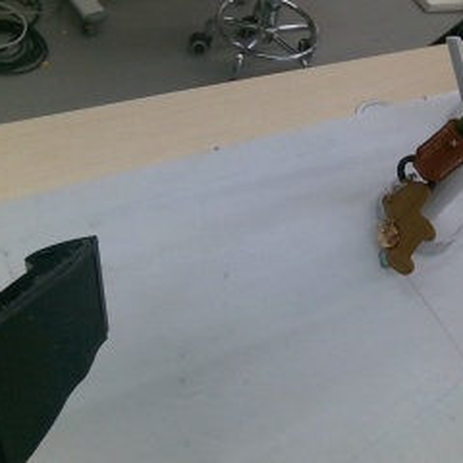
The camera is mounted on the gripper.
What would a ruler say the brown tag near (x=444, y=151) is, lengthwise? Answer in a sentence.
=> Along its longest axis, the brown tag near (x=444, y=151) measures 3.1 cm.
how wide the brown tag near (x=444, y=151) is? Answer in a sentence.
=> The breadth of the brown tag near (x=444, y=151) is about 2.0 cm.
